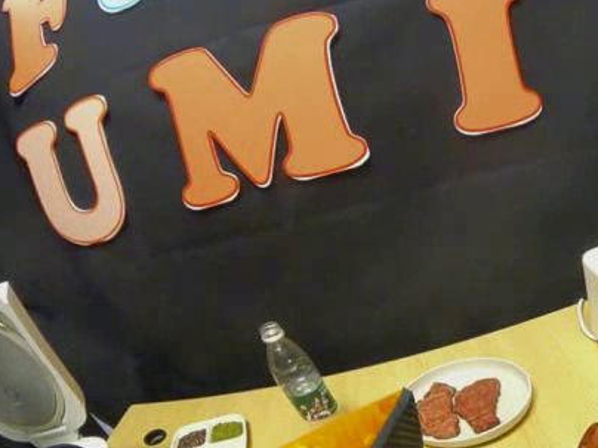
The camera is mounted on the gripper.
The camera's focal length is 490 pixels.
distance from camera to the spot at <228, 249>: 0.920 m
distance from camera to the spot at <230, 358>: 0.981 m
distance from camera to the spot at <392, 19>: 0.760 m
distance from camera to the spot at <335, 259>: 0.884 m
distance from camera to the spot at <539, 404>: 0.533 m
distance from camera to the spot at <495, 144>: 0.775 m
